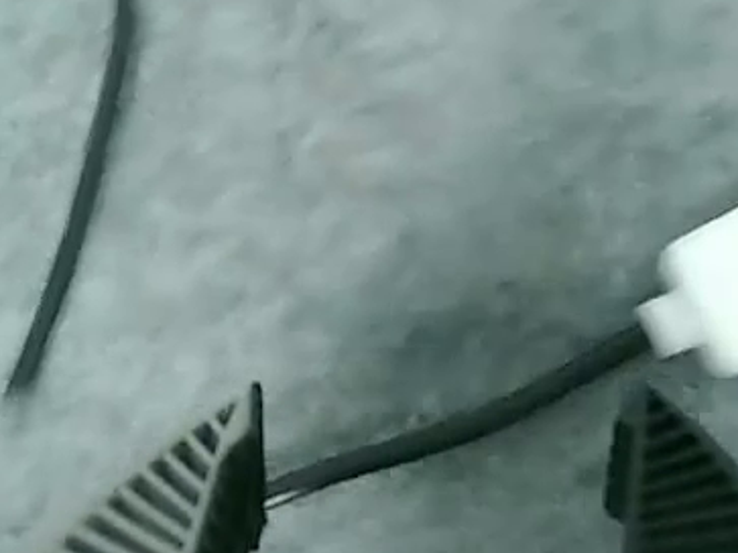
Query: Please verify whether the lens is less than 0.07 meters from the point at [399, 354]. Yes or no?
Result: No
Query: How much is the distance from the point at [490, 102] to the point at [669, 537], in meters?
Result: 0.100
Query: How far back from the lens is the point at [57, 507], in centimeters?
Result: 18.0
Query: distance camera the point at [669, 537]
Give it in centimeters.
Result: 9.6
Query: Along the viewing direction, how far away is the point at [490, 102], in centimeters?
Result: 17.6
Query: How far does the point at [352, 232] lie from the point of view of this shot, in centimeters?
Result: 17.6
